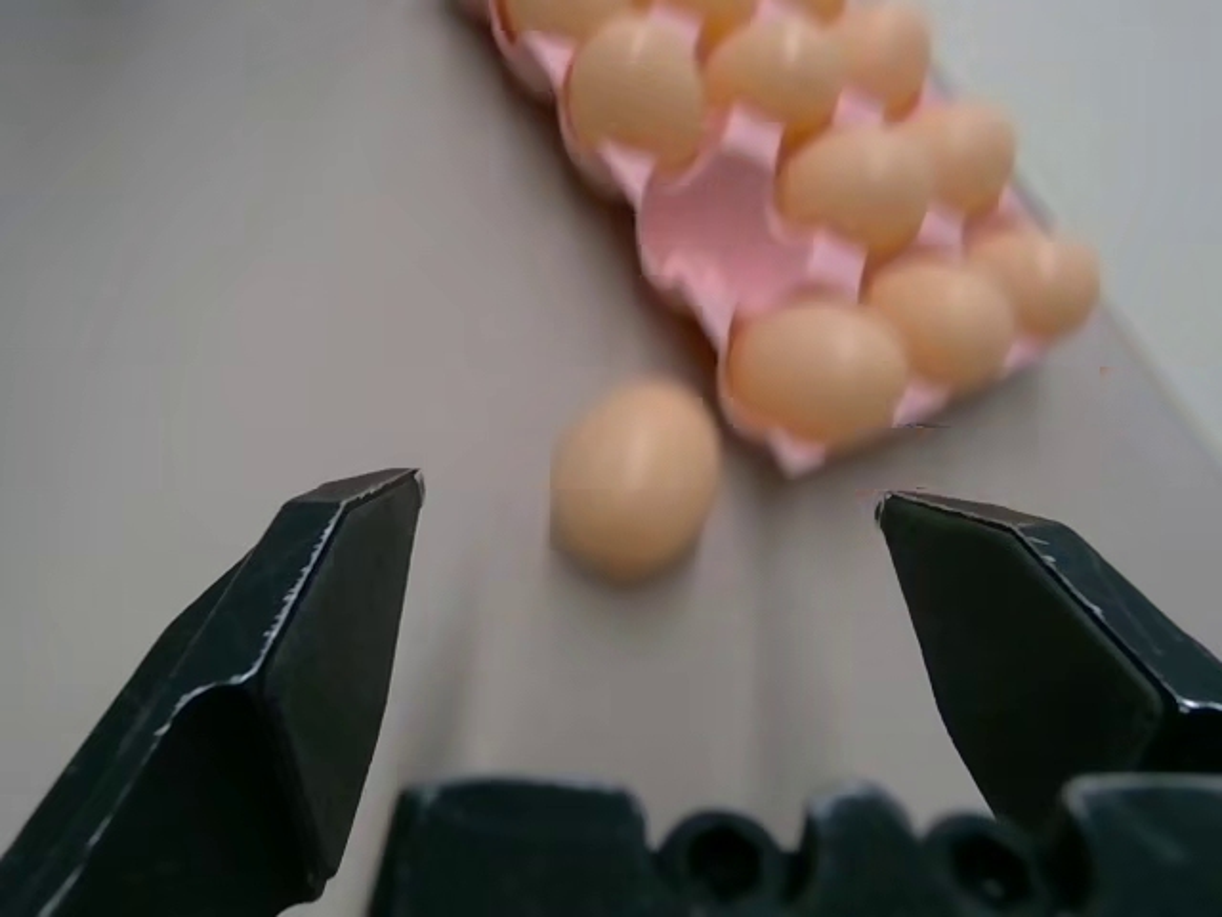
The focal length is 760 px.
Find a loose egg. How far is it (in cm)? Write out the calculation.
Pixel: (634, 480)
Opposite edges: (560, 440), (708, 515)
Apparent span = √((708 − 560)² + (515 − 440)²) = 166 px
Real span ≈ 4.0 cm
Depth = focal length × real span ÷ apparent span = 760 × 4.0 ÷ 166 = 18.3 cm
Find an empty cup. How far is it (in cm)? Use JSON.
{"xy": [716, 213], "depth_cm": 22.8}
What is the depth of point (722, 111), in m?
0.229
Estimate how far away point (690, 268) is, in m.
0.223
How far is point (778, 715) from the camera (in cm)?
17.8
